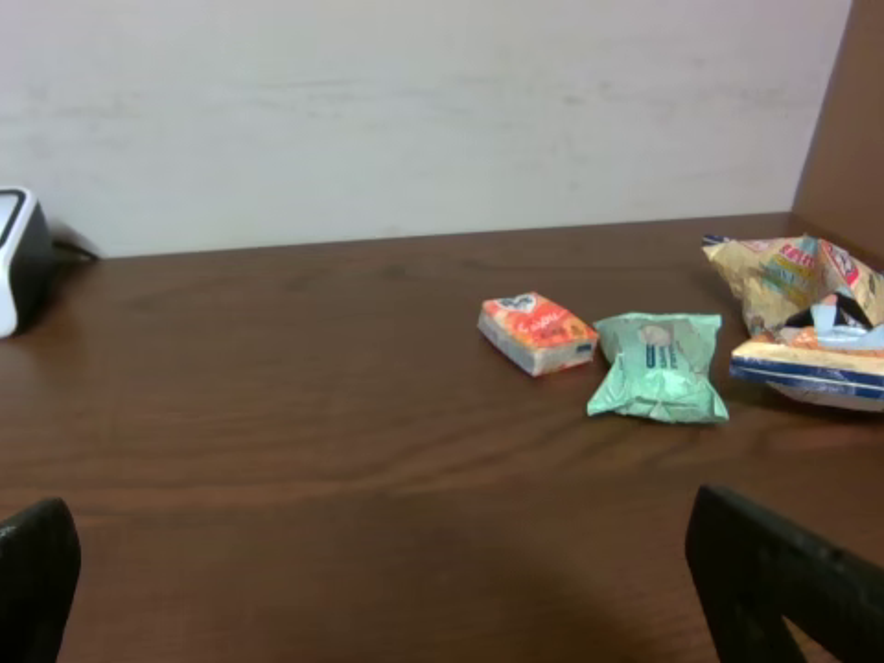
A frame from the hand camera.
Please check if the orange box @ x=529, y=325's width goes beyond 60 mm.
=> Yep.
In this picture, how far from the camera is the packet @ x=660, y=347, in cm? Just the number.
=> 38.1
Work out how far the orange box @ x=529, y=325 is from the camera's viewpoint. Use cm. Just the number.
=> 42.9
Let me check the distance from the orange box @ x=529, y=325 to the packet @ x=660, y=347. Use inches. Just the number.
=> 3.4
